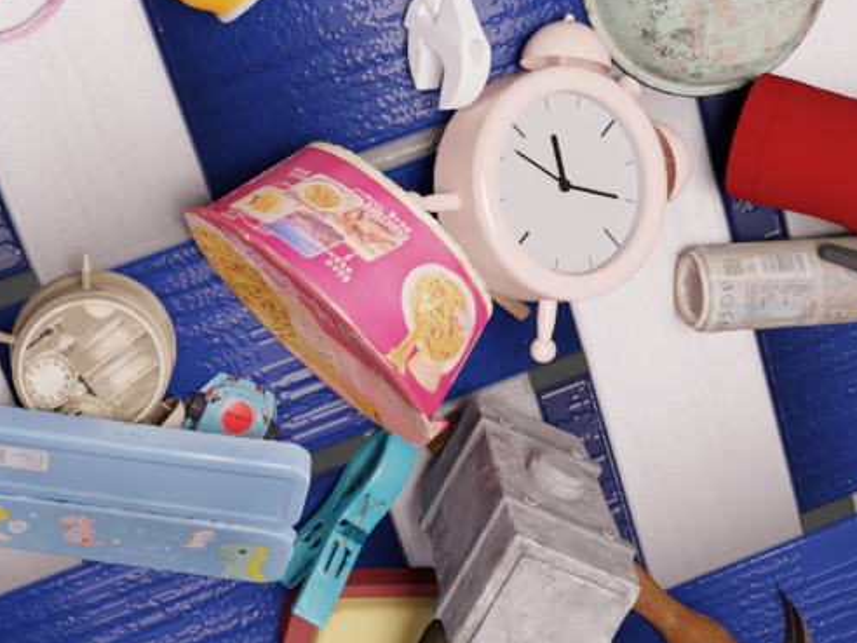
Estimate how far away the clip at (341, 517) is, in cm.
96.1
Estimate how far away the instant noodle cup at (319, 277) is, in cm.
86.1
